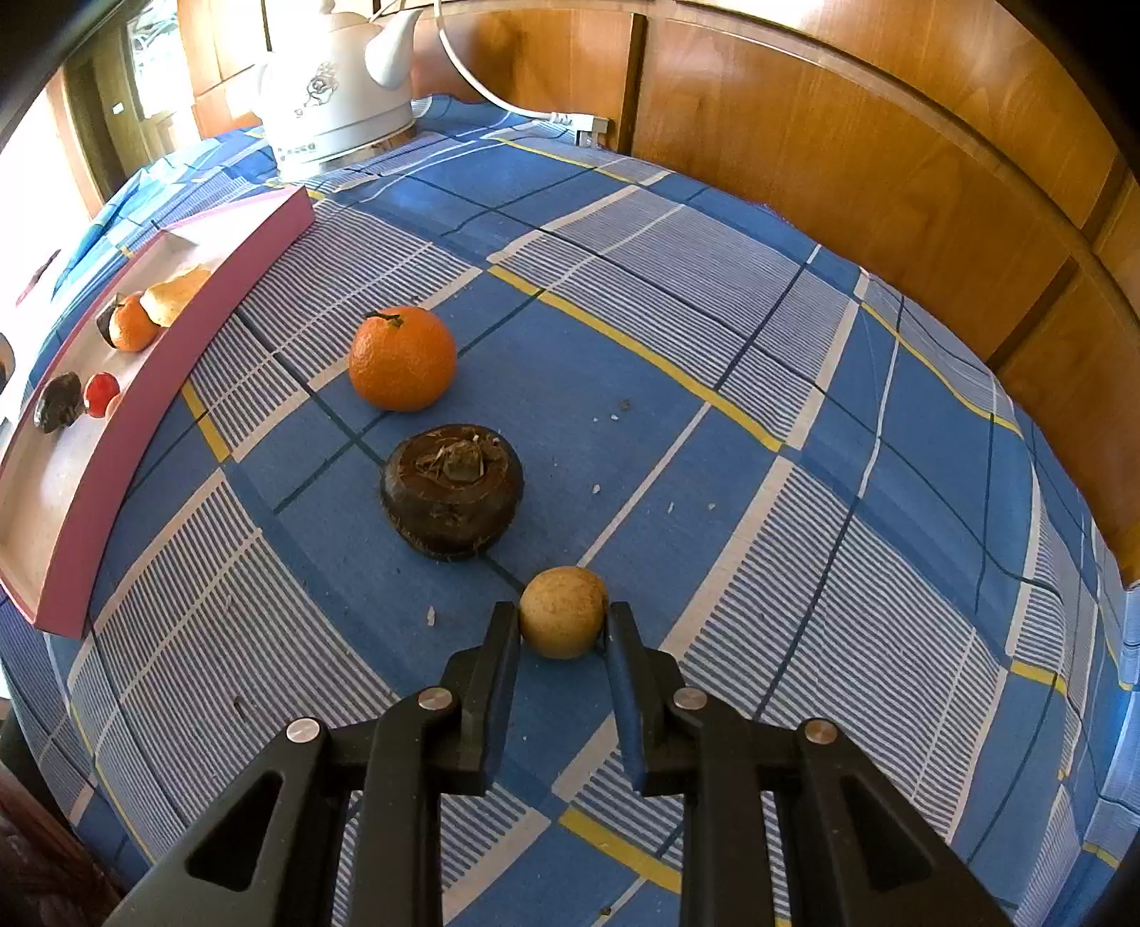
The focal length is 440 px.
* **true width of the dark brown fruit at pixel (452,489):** 4.4 centimeters.
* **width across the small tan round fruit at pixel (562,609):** 2.4 centimeters.
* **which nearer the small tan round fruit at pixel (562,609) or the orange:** The small tan round fruit.
